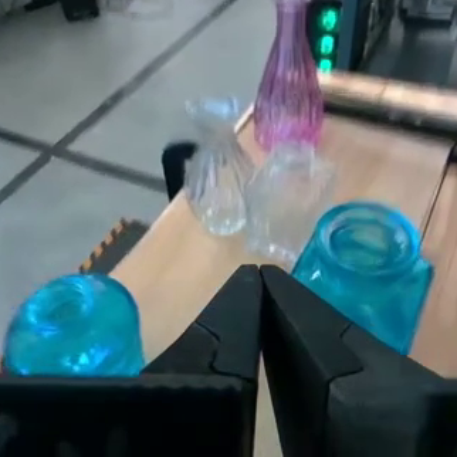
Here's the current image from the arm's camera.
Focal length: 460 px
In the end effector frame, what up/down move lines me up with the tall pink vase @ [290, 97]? Up: 0.2 inches
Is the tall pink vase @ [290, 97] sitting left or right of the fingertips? Right
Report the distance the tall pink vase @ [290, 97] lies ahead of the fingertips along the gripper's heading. 13.1 inches
